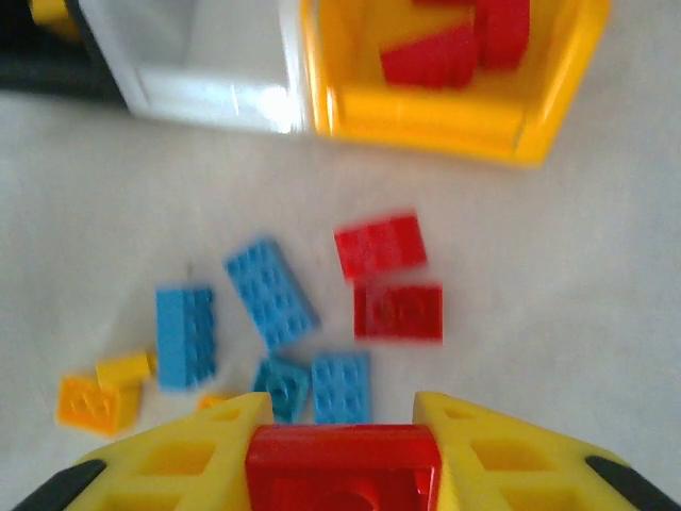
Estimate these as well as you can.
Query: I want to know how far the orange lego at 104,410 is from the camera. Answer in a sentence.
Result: From where the picture was taken, the orange lego at 104,410 is about 274 millimeters away.
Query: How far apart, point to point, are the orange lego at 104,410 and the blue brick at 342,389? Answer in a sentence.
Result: The segment joining the orange lego at 104,410 and the blue brick at 342,389 has a length of 163 millimeters.
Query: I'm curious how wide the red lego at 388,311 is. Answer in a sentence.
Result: Width-wise, the red lego at 388,311 comes in at 28 millimeters.
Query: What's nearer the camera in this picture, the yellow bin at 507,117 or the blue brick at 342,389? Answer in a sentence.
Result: Of the yellow bin at 507,117 and the blue brick at 342,389, the shallower in depth is the yellow bin.
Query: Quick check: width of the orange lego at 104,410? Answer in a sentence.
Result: The width of the orange lego at 104,410 is 29 millimeters.
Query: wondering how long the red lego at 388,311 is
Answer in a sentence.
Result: The actual length of the red lego at 388,311 is close to 47 millimeters.
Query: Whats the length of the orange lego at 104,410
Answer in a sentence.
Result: End to end, the orange lego at 104,410 spans about 52 millimeters.
